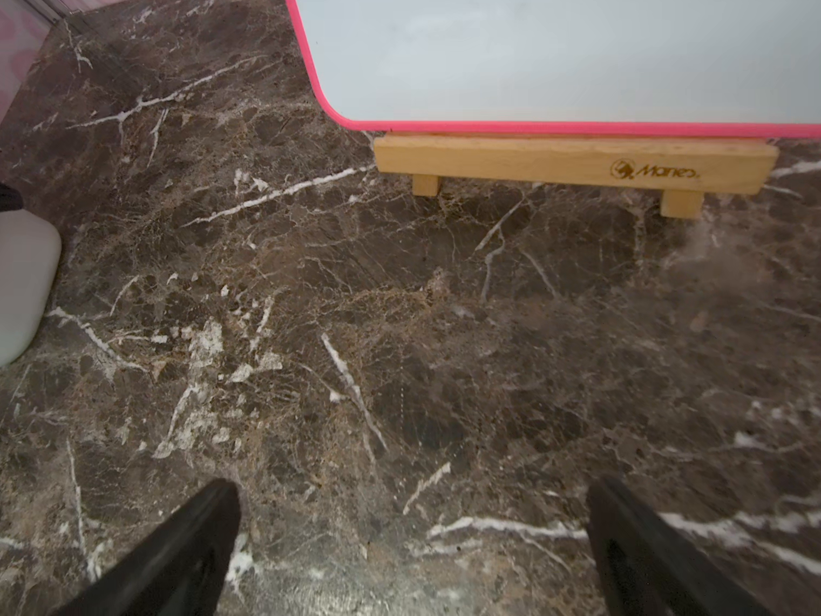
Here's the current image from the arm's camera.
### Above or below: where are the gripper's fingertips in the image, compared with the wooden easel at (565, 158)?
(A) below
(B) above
(A) below

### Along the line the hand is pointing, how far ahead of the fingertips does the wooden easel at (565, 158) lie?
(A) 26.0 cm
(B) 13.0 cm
(B) 13.0 cm

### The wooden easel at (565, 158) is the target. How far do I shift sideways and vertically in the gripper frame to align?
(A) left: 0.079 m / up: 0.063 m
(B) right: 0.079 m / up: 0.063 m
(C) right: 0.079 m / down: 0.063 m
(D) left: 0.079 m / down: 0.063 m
(B) right: 0.079 m / up: 0.063 m

